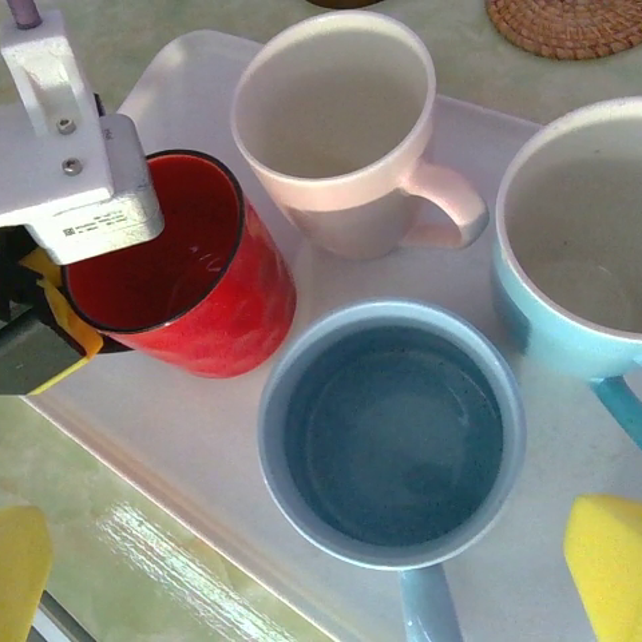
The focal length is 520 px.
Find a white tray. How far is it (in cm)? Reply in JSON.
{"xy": [175, 431], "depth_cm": 28.5}
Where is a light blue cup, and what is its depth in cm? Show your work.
Position in the image: (609, 203)
Edges: (607, 102), (607, 407)
Size in pixels = 407 - 102 = 305 px
True size: about 11.4 cm
Depth = focal length * true size / size in pixels = 520 * 11.4 / 305 = 19.4 cm
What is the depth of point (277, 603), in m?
0.248
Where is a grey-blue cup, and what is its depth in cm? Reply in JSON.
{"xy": [392, 434], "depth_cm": 25.1}
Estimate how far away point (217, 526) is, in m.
0.263
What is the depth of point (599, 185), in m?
0.200
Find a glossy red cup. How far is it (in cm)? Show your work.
Position in the image: (199, 297)
Edges: (138, 349), (249, 203)
Size in pixels = sqrt((249 - 138)^2 + (349 - 203)^2) = 183 px
True size: about 7.4 cm
Depth = focal length * true size / size in pixels = 520 * 7.4 / 183 = 21.0 cm
